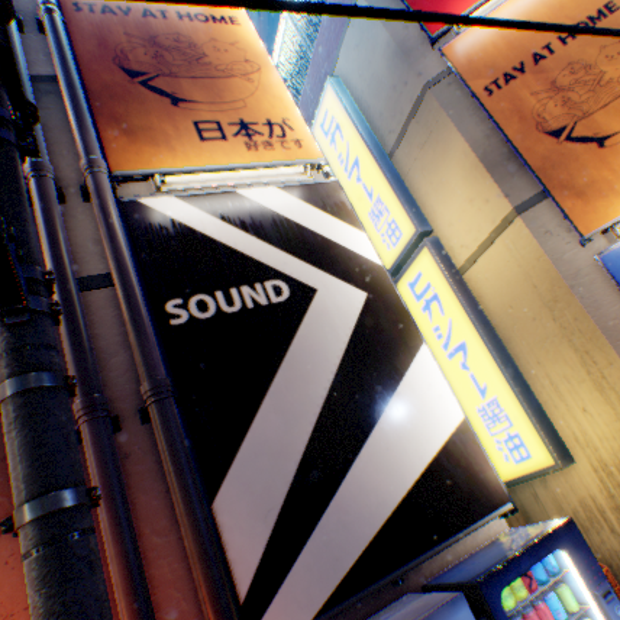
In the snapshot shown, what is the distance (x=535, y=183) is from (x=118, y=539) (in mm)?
7079

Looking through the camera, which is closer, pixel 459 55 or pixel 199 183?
pixel 199 183

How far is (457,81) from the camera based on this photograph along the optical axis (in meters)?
7.98

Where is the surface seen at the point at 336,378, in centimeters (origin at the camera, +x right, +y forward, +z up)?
(29, 461, -68)

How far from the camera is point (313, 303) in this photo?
4.99 meters

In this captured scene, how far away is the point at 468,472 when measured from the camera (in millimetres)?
4445

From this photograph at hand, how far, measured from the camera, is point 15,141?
229 cm

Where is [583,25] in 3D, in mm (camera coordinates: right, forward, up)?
(4376, 6940, 4548)

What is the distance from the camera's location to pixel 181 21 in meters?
6.92

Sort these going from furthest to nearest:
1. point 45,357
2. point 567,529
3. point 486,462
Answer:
1. point 486,462
2. point 567,529
3. point 45,357

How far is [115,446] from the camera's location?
12.2ft

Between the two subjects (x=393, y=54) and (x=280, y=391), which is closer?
(x=280, y=391)

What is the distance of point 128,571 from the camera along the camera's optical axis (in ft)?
10.8

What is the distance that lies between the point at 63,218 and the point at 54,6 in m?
3.35

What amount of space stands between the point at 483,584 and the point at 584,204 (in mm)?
5476

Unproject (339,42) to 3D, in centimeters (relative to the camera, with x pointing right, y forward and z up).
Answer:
(72, 1038, 607)

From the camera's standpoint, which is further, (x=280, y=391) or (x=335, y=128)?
(x=335, y=128)

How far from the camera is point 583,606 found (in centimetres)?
353

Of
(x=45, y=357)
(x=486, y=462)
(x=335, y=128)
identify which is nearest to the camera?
(x=45, y=357)

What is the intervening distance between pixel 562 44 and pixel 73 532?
884 centimetres

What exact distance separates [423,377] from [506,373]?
346 cm

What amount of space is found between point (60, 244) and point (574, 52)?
774 cm

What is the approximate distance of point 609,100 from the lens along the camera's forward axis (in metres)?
6.54
